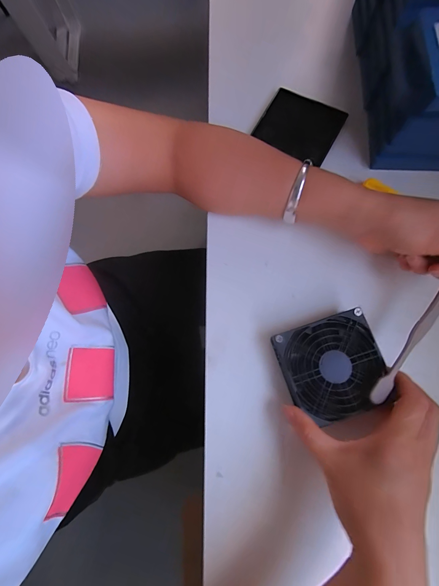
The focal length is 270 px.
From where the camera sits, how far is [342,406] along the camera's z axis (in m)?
0.247

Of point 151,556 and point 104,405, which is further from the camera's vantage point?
point 151,556

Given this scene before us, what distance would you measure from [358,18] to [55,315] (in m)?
0.529

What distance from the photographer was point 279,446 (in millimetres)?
264

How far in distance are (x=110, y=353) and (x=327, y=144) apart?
0.369m

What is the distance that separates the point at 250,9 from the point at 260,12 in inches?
1.49

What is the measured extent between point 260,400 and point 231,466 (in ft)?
0.233

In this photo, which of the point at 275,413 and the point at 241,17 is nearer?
the point at 275,413

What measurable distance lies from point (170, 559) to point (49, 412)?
31.3 centimetres

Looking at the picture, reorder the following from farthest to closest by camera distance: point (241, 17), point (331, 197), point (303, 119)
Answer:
point (241, 17)
point (303, 119)
point (331, 197)

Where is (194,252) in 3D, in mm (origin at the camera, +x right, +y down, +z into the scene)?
(-54, -90, 587)

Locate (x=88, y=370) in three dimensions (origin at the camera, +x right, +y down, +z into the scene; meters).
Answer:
(-0.136, 0.080, 0.275)

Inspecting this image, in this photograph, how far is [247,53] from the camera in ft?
2.752

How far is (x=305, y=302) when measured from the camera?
0.970 ft

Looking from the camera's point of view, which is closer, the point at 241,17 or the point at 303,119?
the point at 303,119

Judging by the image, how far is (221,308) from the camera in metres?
0.305

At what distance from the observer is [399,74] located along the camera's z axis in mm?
262

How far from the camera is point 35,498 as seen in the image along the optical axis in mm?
194

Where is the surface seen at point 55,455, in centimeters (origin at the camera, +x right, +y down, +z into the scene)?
(-13.6, 13.4, 22.0)

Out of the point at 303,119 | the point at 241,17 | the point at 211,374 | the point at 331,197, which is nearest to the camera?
the point at 331,197

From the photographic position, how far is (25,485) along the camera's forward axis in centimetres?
19.0

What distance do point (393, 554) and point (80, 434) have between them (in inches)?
10.01

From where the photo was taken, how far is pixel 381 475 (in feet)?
0.635
